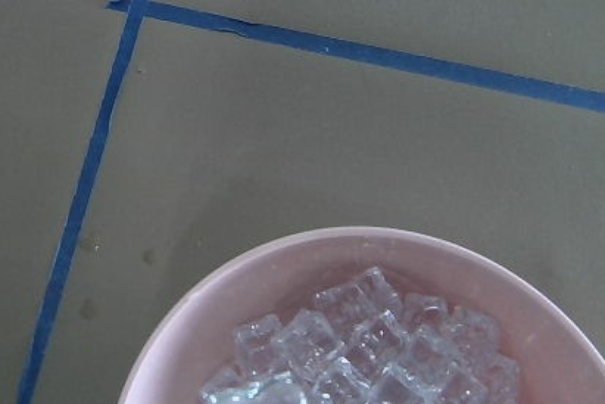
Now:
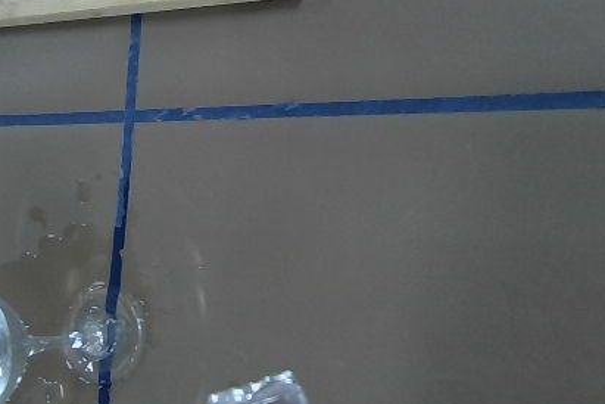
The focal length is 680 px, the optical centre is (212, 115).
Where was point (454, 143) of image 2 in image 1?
out of view
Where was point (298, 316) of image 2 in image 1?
out of view
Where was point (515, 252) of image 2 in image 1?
out of view
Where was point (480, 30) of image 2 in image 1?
out of view
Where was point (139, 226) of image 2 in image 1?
out of view
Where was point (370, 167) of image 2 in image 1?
out of view
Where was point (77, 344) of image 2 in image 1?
out of view
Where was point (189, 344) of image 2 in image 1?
out of view
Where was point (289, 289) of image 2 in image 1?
out of view
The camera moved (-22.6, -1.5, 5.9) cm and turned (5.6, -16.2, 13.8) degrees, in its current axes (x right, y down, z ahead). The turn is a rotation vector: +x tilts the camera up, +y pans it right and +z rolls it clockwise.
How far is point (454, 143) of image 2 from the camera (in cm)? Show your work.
Same point in image 1: out of view, so can't triangulate
Estimated depth ≈ 41.3 cm
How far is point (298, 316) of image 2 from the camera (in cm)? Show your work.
Same point in image 1: out of view, so can't triangulate
Estimated depth ≈ 43.7 cm
